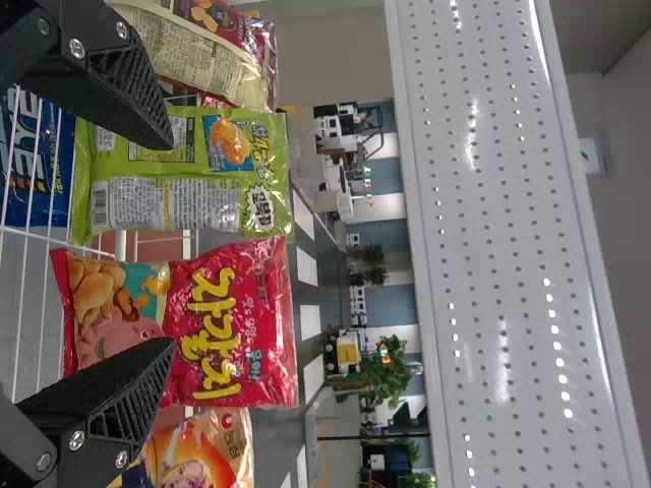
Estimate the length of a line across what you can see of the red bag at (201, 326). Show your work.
Physical size ≈ 21.8 cm
Edge pixels: (64, 334), (291, 321)
Size in pixels = sqrt((291 - 64)^2 + (334 - 321)^2) = 227 px
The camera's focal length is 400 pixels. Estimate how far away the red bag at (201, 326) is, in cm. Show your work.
Depth = focal length * physical size / size in pixels = 400 * 21.8 / 227 = 38.4 cm
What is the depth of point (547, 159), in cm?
43.7
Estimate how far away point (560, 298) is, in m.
0.410
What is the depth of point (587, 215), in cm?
42.4
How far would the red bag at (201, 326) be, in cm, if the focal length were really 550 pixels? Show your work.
Depth = focal length * physical size / size in pixels = 550 * 21.8 / 227 = 52.8 cm
